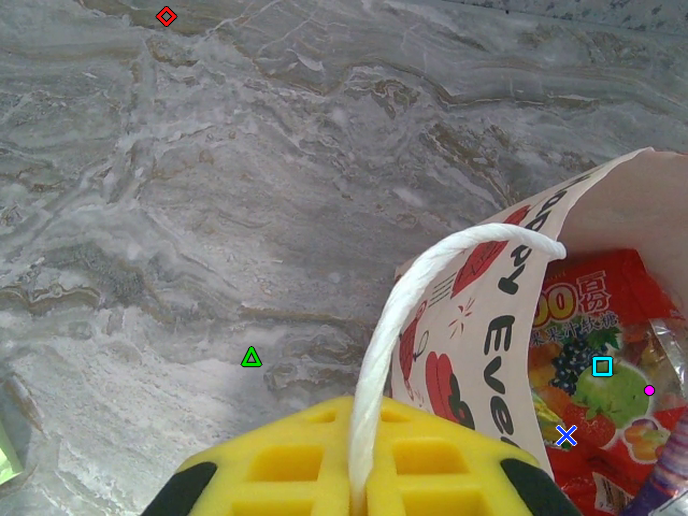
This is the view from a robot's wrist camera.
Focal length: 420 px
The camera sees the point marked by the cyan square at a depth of 24.4 centimeters.
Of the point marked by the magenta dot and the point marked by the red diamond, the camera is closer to the point marked by the magenta dot.
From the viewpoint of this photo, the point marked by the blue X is 24.4 centimeters away.
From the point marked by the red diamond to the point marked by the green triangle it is 36.0 centimeters.
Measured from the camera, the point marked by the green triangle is 35.9 centimeters away.
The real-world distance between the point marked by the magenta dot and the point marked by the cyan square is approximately 2.5 centimeters.
